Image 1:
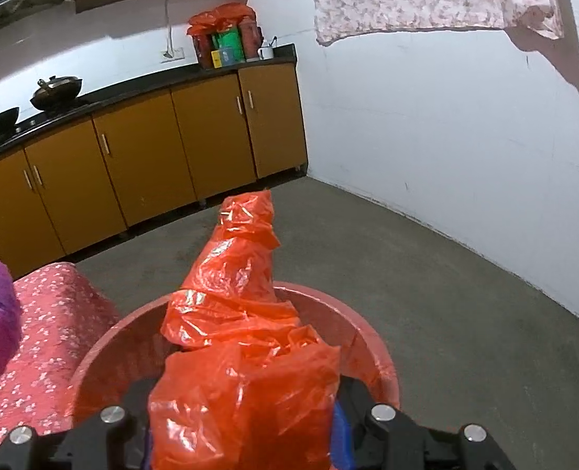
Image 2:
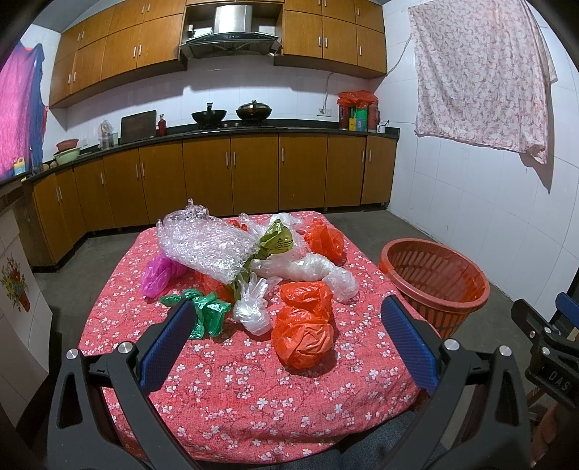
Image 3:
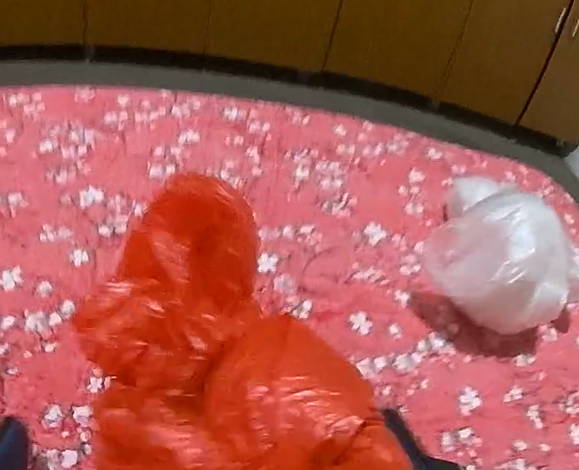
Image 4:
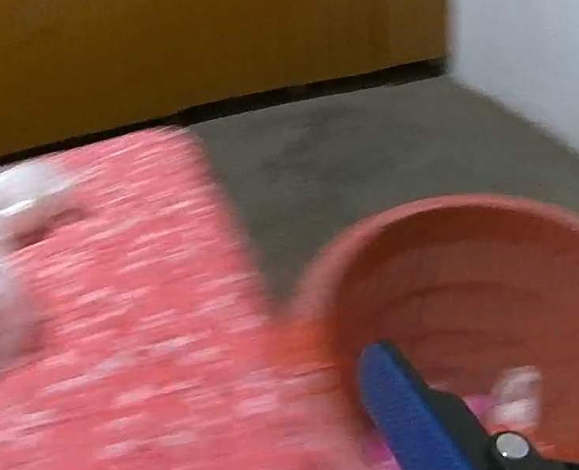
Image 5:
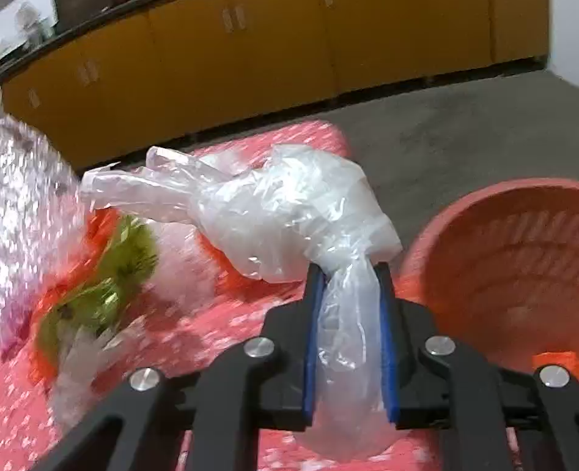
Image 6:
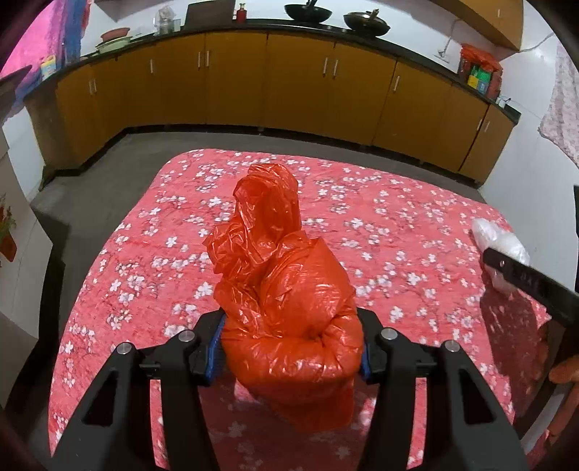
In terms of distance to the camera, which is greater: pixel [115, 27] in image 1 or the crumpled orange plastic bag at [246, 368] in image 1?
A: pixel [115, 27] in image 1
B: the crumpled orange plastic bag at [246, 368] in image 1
A: pixel [115, 27] in image 1
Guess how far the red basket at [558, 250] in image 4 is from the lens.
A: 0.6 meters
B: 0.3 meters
B: 0.3 meters
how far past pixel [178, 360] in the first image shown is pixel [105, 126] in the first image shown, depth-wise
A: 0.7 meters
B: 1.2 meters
B: 1.2 meters
